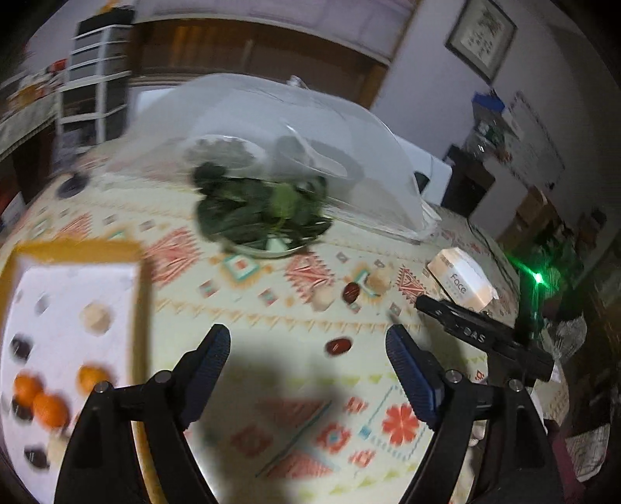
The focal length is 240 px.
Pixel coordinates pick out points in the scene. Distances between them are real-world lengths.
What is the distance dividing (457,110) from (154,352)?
5.988 feet

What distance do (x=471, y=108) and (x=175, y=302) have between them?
6.148ft

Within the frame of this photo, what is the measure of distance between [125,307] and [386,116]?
1493mm

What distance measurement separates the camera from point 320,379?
22.1 centimetres

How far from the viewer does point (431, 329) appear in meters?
0.319

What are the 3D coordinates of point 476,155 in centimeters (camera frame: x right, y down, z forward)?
(116.5, -74.3, 122.8)

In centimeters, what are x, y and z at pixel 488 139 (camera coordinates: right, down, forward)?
(118.4, -81.1, 108.0)

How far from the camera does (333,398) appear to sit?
0.687 ft

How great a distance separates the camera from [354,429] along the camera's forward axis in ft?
0.627

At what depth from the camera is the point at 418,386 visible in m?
0.074

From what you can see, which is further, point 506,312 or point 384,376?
point 506,312

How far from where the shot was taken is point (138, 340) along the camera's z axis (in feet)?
0.526

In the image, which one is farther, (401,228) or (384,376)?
(401,228)

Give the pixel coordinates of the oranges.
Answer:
[49, 409]

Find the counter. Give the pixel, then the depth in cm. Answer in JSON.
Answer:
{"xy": [272, 388], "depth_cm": 20.0}

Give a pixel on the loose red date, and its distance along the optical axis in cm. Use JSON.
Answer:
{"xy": [339, 346], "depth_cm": 23.8}

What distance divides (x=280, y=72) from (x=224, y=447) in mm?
1503

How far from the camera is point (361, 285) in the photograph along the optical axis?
33.2 centimetres

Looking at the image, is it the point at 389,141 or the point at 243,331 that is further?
the point at 389,141

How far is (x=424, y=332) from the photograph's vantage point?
1.020 feet

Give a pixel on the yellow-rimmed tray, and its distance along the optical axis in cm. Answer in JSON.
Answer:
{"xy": [136, 310], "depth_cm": 16.6}
